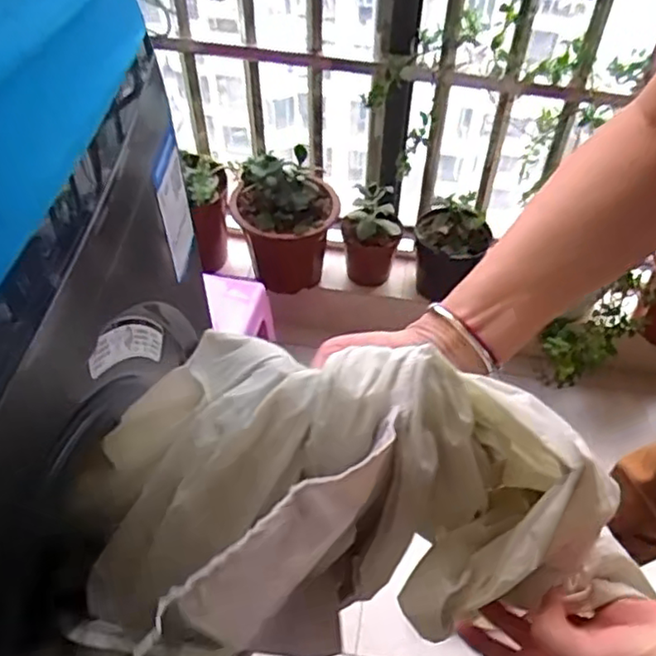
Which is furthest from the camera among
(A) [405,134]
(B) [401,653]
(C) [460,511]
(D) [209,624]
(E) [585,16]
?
(A) [405,134]

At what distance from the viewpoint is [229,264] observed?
1311 mm

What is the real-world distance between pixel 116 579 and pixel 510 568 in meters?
0.242

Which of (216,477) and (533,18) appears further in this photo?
(533,18)

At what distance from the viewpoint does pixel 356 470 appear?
0.922 feet

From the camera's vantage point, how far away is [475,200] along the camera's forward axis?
1205mm

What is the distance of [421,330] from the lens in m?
0.430

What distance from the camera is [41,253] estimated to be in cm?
32.5

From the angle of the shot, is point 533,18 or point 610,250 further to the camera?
point 533,18

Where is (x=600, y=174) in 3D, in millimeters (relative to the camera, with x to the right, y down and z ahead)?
(170, -90, 412)

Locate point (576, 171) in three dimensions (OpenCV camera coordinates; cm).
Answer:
(15.8, -9.3, 42.0)

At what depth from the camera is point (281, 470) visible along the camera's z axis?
0.340 meters

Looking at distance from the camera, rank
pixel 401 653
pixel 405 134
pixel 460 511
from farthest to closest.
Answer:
pixel 405 134, pixel 401 653, pixel 460 511

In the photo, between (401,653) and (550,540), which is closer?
(550,540)

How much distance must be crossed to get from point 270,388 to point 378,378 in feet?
0.189

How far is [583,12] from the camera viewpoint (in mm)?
1038

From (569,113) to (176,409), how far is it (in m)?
0.958

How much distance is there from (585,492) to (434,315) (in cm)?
15.3

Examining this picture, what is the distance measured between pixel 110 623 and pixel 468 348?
29.1 cm

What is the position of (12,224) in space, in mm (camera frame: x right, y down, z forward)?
(-132, -39, 296)

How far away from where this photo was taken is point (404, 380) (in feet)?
1.103

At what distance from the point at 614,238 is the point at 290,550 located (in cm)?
27.9

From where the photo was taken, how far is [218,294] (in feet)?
3.589
